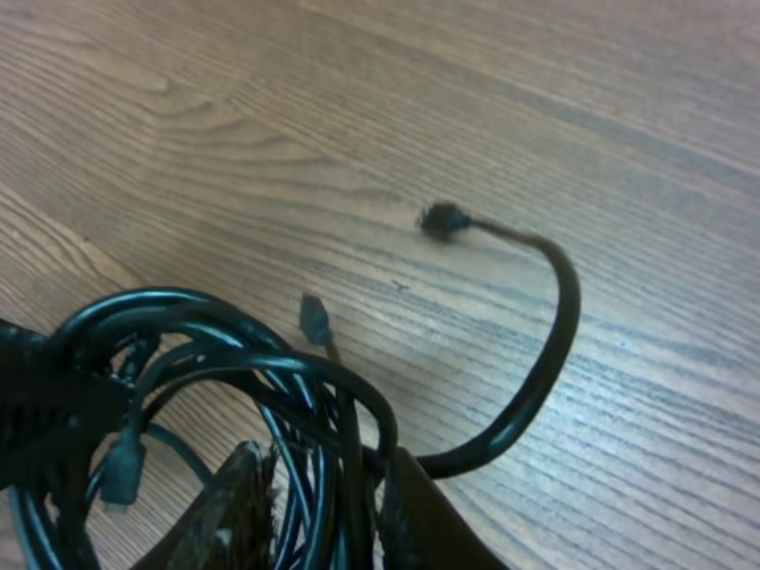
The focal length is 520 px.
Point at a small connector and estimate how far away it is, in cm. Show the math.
Pixel: (445, 220)
Endpoints: (425, 232), (461, 209)
Size in pixels = √((461 - 425)² + (232 - 209)²) = 43 px
Actual size ≈ 2.4 cm
Depth = focal length · actual size / size in pixels = 520 · 2.4 / 43 = 29.0 cm
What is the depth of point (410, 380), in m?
0.271
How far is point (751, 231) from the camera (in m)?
0.253
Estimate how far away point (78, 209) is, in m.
0.344
